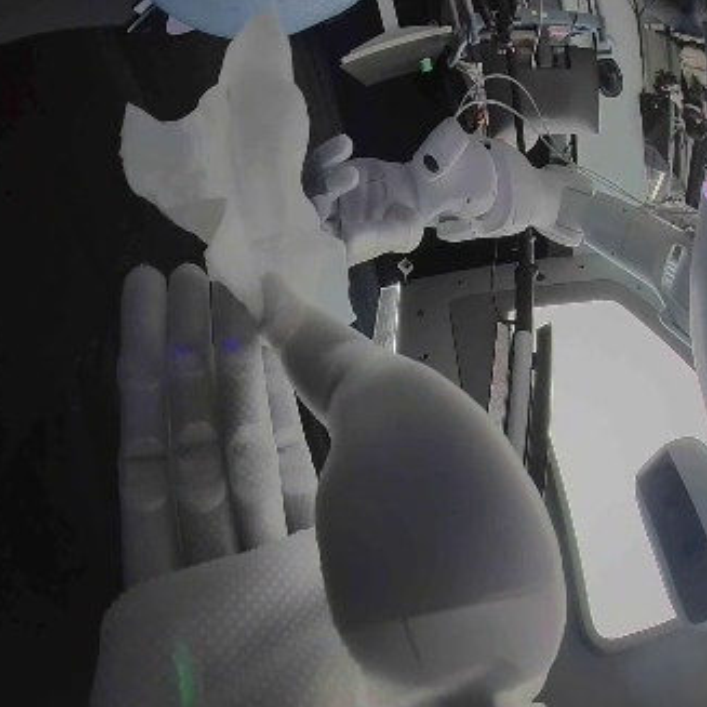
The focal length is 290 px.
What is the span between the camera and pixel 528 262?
2.131 ft

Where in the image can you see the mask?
(232, 156)

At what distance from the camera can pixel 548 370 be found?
20.73 inches

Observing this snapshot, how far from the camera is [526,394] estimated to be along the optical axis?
542 mm

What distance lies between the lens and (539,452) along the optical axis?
1.540ft

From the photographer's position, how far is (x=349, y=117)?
2.248 metres

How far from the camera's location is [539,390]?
1.719 ft
